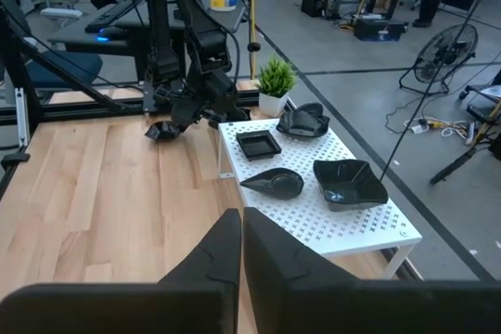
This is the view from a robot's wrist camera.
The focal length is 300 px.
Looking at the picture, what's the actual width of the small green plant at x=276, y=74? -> 4.1 in
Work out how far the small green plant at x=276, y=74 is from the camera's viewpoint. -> 31.9 in
